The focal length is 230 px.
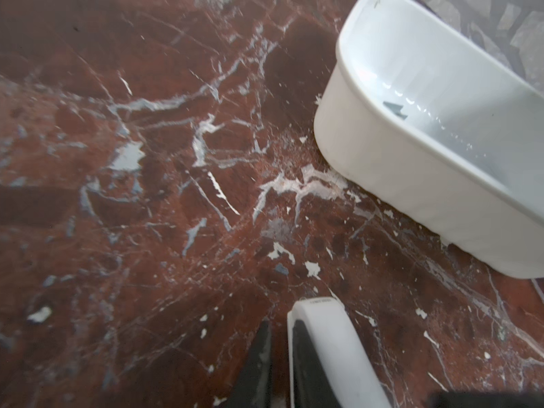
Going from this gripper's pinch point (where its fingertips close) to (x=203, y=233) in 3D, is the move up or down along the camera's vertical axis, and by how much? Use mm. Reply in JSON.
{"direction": "up", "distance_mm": 35}

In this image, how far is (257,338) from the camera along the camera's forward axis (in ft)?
0.270

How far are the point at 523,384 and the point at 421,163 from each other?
166mm

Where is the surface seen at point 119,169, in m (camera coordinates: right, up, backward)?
(-0.085, 0.018, -0.132)

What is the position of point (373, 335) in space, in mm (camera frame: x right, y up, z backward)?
(61, -73, -134)

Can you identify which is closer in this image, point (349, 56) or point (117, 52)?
point (349, 56)

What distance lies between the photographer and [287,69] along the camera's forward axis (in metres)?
0.211

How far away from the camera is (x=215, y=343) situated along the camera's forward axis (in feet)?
0.365

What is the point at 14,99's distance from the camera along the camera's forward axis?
0.430ft

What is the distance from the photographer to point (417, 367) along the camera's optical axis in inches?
5.26

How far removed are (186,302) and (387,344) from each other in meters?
0.117

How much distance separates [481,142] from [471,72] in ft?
0.246

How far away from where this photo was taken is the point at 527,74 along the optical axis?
409mm

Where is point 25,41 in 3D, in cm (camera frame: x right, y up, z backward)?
(-15.0, 9.3, -14.7)

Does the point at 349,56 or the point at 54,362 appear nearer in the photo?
the point at 54,362

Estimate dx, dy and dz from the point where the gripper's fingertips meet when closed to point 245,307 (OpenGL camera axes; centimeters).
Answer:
(-1.7, 0.0, -2.7)

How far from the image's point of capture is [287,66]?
0.212 metres

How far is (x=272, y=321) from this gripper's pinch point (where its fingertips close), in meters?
0.029

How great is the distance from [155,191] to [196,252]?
4.0 cm

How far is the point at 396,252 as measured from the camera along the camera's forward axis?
16.3cm

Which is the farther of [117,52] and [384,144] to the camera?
[117,52]

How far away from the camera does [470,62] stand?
20.0 centimetres

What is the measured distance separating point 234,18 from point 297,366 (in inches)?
10.27

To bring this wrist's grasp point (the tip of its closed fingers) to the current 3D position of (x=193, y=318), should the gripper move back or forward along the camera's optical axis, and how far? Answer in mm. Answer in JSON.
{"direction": "forward", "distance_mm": 19}

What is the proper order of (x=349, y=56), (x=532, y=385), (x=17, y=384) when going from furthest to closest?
(x=532, y=385) > (x=349, y=56) > (x=17, y=384)

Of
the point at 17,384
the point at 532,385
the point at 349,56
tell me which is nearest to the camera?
the point at 17,384

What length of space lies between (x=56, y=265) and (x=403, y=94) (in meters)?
0.303
